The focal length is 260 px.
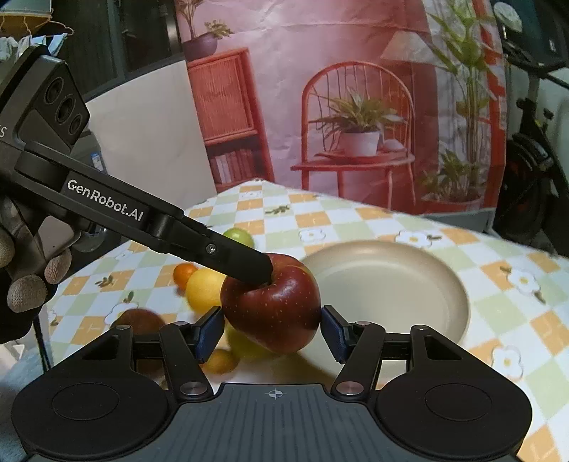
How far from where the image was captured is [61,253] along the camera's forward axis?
120 mm

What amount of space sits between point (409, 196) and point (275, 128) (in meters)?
0.57

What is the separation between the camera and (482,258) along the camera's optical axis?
28.1 centimetres

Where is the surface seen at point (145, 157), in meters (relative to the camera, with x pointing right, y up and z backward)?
(-0.617, 0.446, -1.141)

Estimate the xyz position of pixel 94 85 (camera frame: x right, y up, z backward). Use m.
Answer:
(-0.986, 0.904, -1.018)

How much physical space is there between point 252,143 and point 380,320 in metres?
0.74

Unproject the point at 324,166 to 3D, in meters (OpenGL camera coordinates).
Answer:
(0.179, 0.284, -0.876)

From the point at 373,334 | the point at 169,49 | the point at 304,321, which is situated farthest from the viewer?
the point at 169,49

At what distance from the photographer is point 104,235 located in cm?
108.0

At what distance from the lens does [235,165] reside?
0.87 metres

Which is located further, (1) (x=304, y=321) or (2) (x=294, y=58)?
(2) (x=294, y=58)

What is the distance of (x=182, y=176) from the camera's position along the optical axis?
1194 mm

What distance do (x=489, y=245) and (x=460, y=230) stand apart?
0.06 metres

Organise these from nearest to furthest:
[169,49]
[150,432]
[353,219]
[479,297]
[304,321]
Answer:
1. [150,432]
2. [304,321]
3. [479,297]
4. [353,219]
5. [169,49]

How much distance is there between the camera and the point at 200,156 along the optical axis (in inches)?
44.76

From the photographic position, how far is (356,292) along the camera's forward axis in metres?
0.28

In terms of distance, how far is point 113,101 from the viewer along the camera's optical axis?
3.226 ft

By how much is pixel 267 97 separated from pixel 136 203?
808 millimetres

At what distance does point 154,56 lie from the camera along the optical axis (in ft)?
3.25

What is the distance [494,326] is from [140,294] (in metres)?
0.44

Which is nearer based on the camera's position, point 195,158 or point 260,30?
point 260,30

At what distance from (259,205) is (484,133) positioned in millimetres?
981

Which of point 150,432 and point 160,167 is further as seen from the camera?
point 160,167
